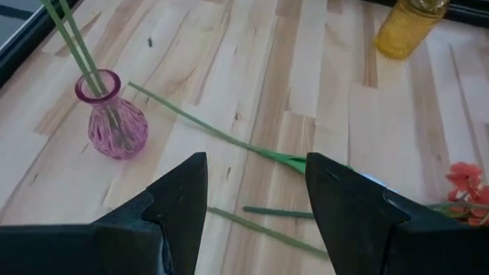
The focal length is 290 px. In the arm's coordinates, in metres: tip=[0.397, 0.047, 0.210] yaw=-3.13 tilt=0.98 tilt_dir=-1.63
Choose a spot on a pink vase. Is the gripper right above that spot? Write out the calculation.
Pink vase: pixel (117, 121)
Going straight down, the gripper lands at: (218, 264)
Gap right in the image ≈ -0.106 m
Gap up in the image ≈ 0.110 m
Image right, in the arm's axes = (cos(yaw), sin(yaw)) = (cos(-3.13), sin(-3.13)) = (-1.000, -0.012)
Image up, in the arm's axes = (-sin(yaw), cos(yaw)) = (0.012, -1.000)
Move = gap right · image right + gap up · image up = -0.106 · (-1.000, -0.012) + 0.110 · (0.012, -1.000) = (0.107, -0.109) m
Target = tip + move = (0.397, 0.047) + (0.107, -0.109) = (0.504, -0.062) m
Distance to move = √(0.107² + (-0.109)²) = 0.153 m
Lined up (within 0.02 m)? 0.153 ≥ 0.02, so no
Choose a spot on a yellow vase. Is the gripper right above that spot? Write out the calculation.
Yellow vase: pixel (420, 7)
Going straight down, the gripper lands at: (218, 264)
Gap right in the image ≈ 0.264 m
Gap up in the image ≈ 0.307 m
Image right, in the arm's axes = (cos(yaw), sin(yaw)) = (cos(-3.13), sin(-3.13)) = (-1.000, -0.012)
Image up, in the arm's axes = (-sin(yaw), cos(yaw)) = (0.012, -1.000)
Move = gap right · image right + gap up · image up = 0.264 · (-1.000, -0.012) + 0.307 · (0.012, -1.000) = (-0.260, -0.310) m
Target = tip + move = (0.397, 0.047) + (-0.260, -0.310) = (0.137, -0.263) m
Distance to move = √((-0.260)² + (-0.310)²) = 0.405 m
Lined up (within 0.02 m)? 0.405 ≥ 0.02, so no
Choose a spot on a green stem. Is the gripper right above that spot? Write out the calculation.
Green stem: pixel (282, 237)
Going straight down, the gripper lands at: (218, 264)
Gap right in the image ≈ 0.065 m
Gap up in the image ≈ 0.026 m
Image right, in the arm's axes = (cos(yaw), sin(yaw)) = (cos(-3.13), sin(-3.13)) = (-1.000, -0.012)
Image up, in the arm's axes = (-sin(yaw), cos(yaw)) = (0.012, -1.000)
Move = gap right · image right + gap up · image up = 0.065 · (-1.000, -0.012) + 0.026 · (0.012, -1.000) = (-0.065, -0.027) m
Target = tip + move = (0.397, 0.047) + (-0.065, -0.027) = (0.332, 0.020) m
Distance to move = √((-0.065)² + (-0.027)²) = 0.070 m
Lined up (within 0.02 m)? 0.070 ≥ 0.02, so no
